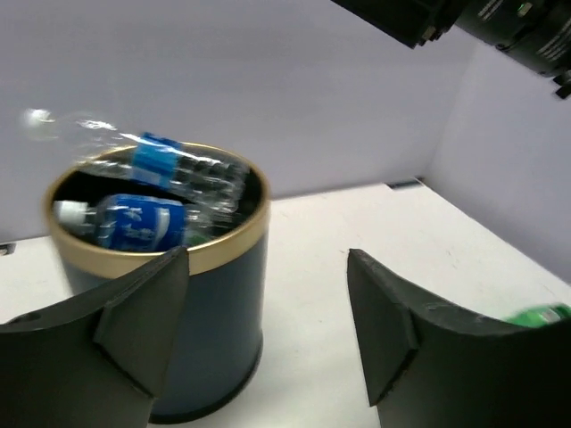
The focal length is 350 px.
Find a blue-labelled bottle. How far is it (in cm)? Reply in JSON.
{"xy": [207, 177], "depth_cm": 38.2}
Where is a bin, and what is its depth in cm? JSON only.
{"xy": [217, 352], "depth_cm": 38.0}
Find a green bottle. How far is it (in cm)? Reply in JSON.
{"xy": [542, 316], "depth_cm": 53.1}
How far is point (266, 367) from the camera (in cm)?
48.9
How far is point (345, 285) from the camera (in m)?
0.633
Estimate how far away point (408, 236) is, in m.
0.770
